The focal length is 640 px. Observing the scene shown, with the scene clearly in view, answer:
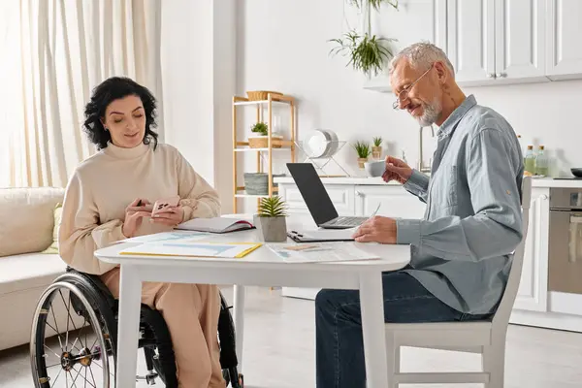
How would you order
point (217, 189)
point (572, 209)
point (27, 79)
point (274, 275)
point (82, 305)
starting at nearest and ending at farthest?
point (274, 275), point (82, 305), point (572, 209), point (27, 79), point (217, 189)

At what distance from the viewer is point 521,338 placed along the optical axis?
3367mm

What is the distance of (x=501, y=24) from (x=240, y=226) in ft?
8.21

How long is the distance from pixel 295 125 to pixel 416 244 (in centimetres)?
343

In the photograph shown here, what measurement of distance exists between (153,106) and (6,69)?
2119 mm

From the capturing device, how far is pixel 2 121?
400cm

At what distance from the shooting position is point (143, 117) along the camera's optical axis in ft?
7.62

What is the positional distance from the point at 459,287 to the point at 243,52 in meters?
3.84

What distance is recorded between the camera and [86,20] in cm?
450

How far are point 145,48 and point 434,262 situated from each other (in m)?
3.74

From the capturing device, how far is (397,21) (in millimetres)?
4332

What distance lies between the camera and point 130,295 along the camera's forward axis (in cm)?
158

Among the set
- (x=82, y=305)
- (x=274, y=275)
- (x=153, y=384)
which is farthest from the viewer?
(x=153, y=384)

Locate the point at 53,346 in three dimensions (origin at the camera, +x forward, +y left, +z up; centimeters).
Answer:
(319, 119, -76)

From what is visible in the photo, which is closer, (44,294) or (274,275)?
(274,275)

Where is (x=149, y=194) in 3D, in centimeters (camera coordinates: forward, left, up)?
(227, 50, 0)

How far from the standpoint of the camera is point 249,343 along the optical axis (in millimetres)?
3238

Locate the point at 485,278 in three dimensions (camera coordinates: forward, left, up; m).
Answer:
(1.70, -0.52, -0.23)

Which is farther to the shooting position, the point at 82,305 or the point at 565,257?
the point at 565,257

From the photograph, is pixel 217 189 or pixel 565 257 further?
pixel 217 189

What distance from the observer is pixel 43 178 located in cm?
413

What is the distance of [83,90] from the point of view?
440cm

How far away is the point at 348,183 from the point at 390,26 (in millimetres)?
1167
